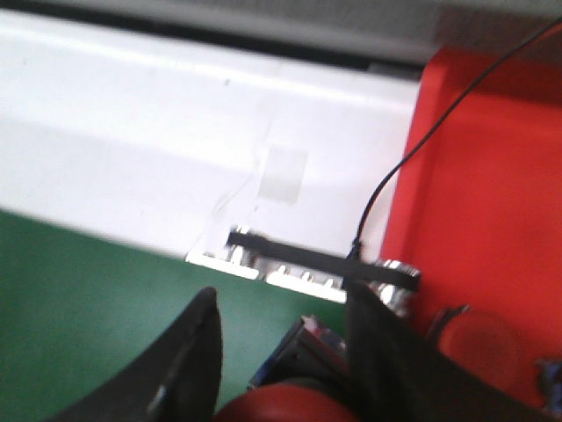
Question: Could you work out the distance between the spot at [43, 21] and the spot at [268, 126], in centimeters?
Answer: That's roughly 23.0 centimeters.

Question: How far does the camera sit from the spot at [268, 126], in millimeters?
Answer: It's about 331 millimeters away.

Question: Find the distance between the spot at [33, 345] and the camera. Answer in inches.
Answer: Approximately 9.6 inches.

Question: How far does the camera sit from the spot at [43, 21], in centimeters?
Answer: Depth: 38.5 centimeters.

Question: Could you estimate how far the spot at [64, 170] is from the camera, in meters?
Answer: 0.343 meters or so.

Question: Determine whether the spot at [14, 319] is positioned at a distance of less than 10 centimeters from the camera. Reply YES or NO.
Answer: NO

